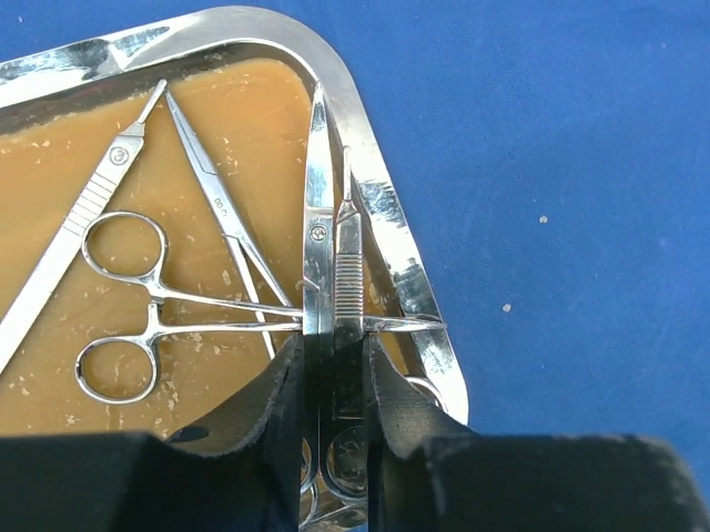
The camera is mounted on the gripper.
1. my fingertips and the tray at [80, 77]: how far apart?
121 mm away.
